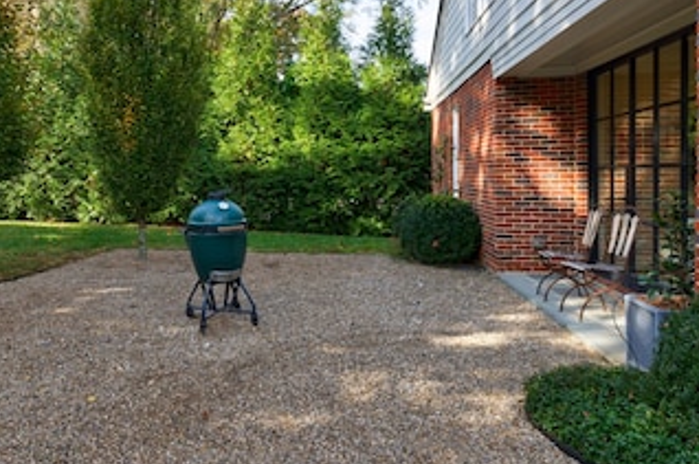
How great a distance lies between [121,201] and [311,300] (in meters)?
3.63

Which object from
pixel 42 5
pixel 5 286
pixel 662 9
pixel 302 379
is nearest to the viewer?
pixel 302 379

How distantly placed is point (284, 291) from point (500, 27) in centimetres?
402

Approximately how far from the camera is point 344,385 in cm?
435

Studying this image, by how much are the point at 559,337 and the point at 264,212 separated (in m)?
8.29

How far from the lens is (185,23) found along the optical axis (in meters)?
8.84

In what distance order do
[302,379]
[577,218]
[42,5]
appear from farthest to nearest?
[42,5], [577,218], [302,379]

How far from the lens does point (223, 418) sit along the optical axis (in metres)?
3.69

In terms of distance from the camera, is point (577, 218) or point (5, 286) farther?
point (577, 218)

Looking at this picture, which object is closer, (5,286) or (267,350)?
(267,350)

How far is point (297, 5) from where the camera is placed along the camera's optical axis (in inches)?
732

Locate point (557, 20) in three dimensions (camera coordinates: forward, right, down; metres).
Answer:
(5.80, 1.75, -1.86)

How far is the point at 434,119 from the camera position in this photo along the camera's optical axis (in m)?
13.1

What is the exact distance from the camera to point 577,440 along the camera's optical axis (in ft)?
11.5

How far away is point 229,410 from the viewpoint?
3.83 meters

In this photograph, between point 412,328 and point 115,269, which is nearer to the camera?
point 412,328

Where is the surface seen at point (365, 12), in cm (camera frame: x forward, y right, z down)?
(1900, 41, -664)

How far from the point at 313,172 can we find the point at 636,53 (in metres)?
6.93

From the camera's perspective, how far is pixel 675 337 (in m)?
3.50

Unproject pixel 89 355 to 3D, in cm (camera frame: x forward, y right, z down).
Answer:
(478, -204, 96)

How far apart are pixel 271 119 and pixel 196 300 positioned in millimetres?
6788

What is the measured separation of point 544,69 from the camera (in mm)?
7706

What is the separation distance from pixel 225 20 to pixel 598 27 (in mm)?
14013
